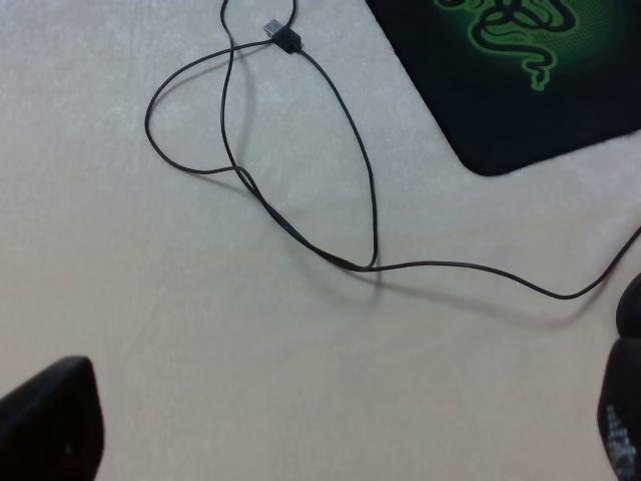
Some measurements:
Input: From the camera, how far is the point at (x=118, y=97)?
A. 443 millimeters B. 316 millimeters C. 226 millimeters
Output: A
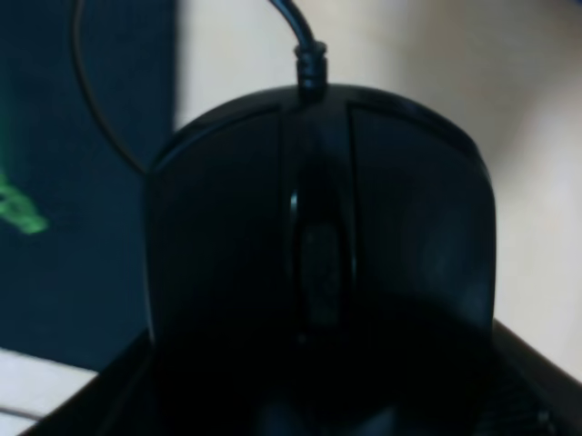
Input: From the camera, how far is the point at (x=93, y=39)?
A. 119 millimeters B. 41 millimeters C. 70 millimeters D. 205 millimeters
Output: D
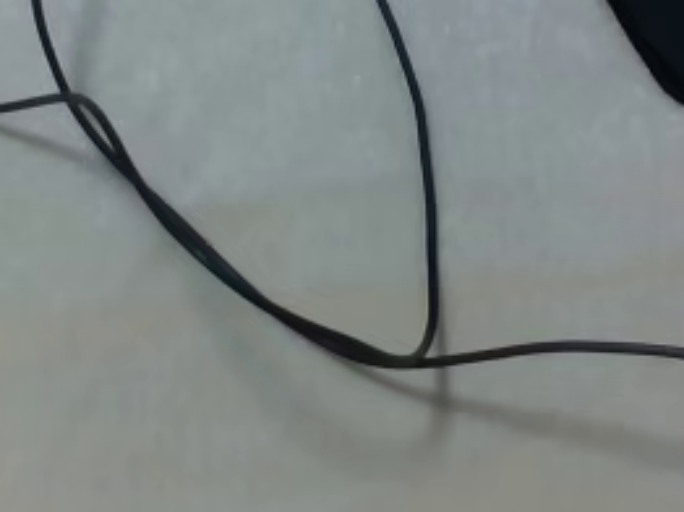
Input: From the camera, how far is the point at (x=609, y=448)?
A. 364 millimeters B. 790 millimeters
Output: A
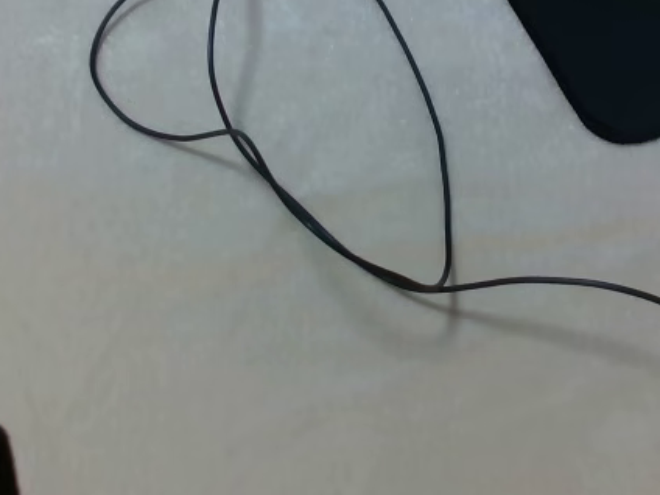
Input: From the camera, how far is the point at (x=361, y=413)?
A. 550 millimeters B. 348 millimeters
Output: B
